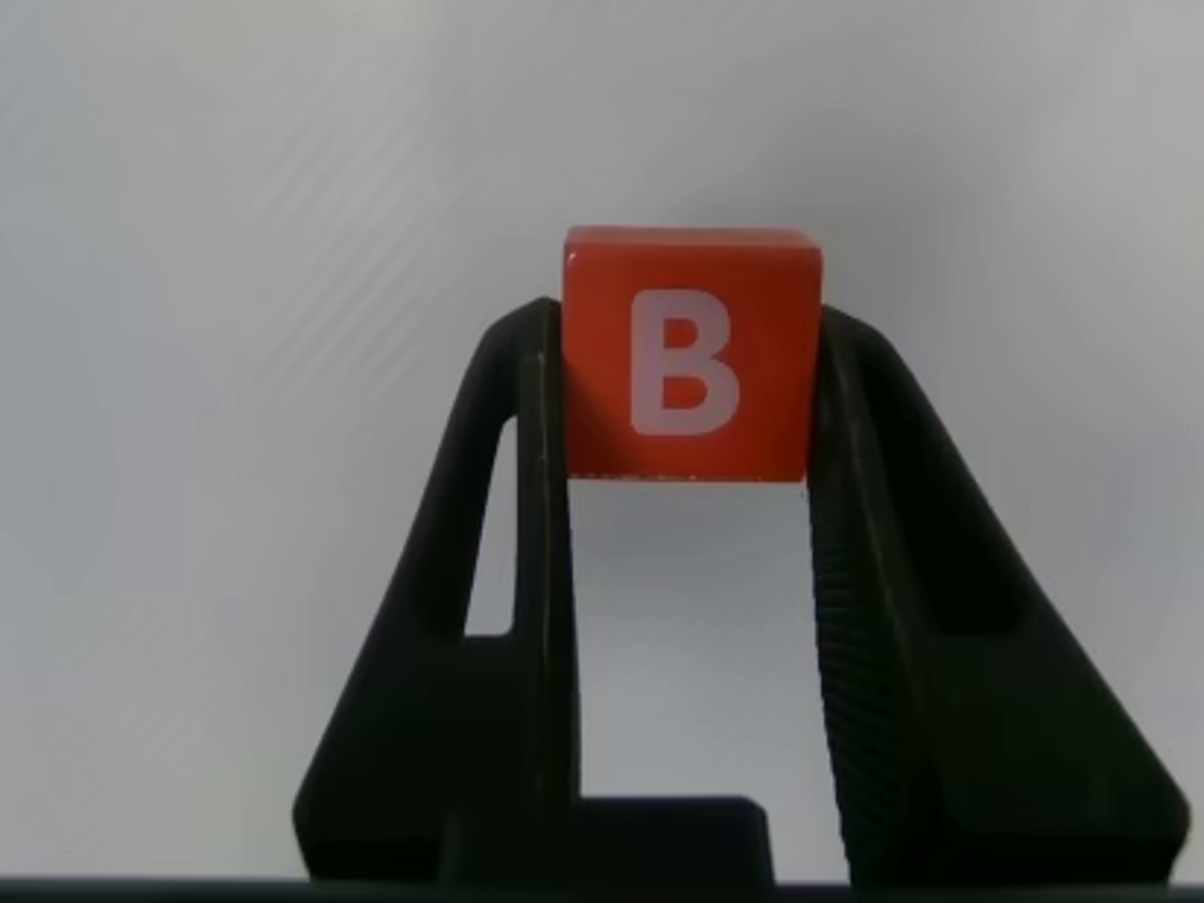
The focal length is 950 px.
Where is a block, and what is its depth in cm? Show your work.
Position in the image: (688, 299)
Opposite edges: (565, 355), (813, 355)
Size in the image = 813 - 565 = 248 px
Actual size ~ 2.9 cm
Depth = focal length * actual size / size in the image = 950 * 2.9 / 248 = 11.1 cm
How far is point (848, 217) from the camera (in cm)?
19.6
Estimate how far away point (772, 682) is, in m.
0.229
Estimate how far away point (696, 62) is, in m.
0.186
